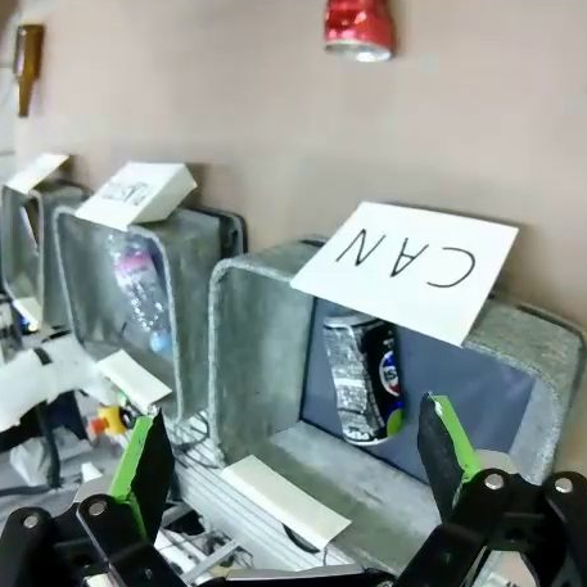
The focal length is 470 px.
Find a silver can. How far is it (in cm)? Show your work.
Position in the image: (359, 369)
Edge pixels: (333, 381), (397, 374)
Apparent size = sqrt((397 - 333)^2 + (381 - 374)^2) = 64 px
Actual size ≈ 5.4 cm
Distance from the camera = focal length * actual size / apparent size = 470 * 5.4 / 64 = 39.7 cm
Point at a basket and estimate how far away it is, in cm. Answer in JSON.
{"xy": [249, 325], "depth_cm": 42.8}
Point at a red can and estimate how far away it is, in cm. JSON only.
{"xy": [359, 25], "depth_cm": 29.0}
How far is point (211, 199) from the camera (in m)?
0.497
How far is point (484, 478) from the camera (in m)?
0.094
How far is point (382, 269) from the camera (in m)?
0.294
